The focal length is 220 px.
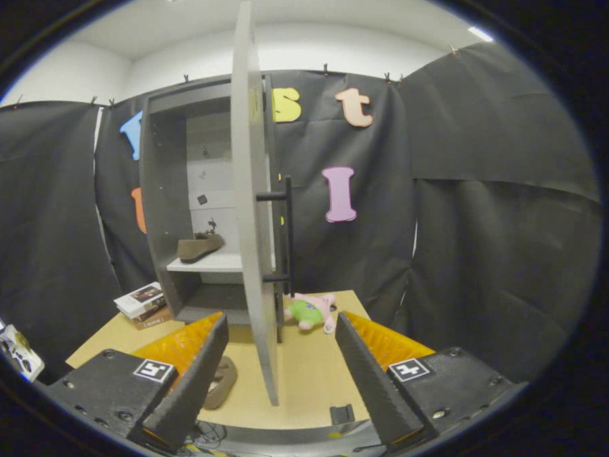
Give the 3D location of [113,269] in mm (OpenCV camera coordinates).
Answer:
(-1127, 287, 893)

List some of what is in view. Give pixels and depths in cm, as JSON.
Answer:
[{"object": "shoe cabinet", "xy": [171, 209], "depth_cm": 62.6}, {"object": "plush toy", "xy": [312, 311], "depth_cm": 73.0}, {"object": "table", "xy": [306, 376], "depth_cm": 49.2}]

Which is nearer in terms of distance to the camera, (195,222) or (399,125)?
(195,222)

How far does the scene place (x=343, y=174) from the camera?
3.435 feet

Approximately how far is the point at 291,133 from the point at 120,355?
3.728 ft

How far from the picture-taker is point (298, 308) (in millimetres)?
751

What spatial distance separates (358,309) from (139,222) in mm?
1230

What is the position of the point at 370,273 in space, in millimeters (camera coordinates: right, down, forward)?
(372, 287, 1153)

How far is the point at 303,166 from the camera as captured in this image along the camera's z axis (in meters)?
1.036

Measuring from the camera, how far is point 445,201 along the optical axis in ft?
2.846

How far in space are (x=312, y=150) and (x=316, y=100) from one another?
1.178ft

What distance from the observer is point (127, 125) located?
812 mm

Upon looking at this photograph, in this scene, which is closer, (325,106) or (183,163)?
(183,163)

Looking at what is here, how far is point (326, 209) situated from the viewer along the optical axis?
1077 mm

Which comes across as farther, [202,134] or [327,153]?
[327,153]

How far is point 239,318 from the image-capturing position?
63.0cm

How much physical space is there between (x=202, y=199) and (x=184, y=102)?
43.3 cm

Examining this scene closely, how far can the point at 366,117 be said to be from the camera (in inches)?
39.11
